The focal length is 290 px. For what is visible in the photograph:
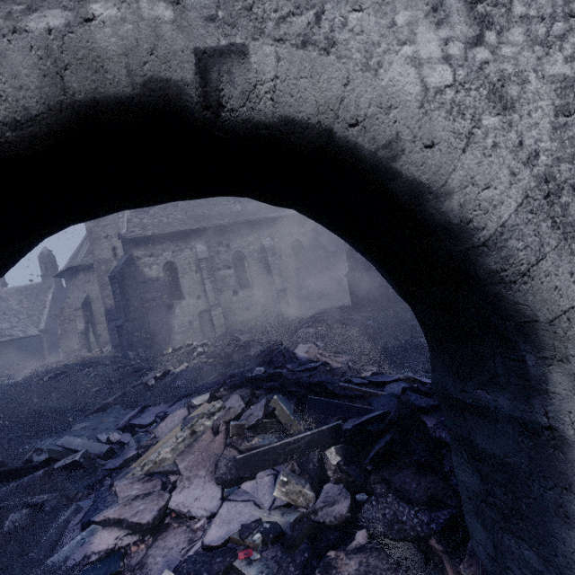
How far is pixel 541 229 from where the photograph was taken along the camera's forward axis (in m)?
1.07

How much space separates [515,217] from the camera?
1.06 m

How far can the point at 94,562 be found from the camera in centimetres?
283

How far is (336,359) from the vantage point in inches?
275

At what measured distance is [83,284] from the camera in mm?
22484

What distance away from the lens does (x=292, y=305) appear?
2025 centimetres

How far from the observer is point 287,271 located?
2030cm

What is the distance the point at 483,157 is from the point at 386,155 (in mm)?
360

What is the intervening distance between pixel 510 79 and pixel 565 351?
106cm

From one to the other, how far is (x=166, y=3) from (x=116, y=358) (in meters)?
17.6

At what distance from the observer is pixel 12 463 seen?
5191 mm

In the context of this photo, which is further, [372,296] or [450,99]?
[372,296]

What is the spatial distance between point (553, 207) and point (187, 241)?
62.9ft

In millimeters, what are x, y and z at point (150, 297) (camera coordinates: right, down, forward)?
(-8459, 638, 17750)

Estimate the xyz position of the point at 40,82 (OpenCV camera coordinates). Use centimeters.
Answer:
(-69, -58, 81)

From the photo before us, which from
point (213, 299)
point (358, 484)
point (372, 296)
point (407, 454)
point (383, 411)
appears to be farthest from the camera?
point (213, 299)

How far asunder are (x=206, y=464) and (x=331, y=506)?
6.14 ft

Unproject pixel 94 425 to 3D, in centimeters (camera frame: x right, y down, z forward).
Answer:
(-460, 329, 686)

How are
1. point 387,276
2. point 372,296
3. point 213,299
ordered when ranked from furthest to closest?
point 213,299 > point 372,296 > point 387,276

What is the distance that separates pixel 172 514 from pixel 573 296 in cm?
421

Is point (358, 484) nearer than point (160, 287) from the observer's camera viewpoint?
Yes

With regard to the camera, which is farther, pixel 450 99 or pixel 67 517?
pixel 67 517

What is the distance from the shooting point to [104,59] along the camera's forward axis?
832 mm
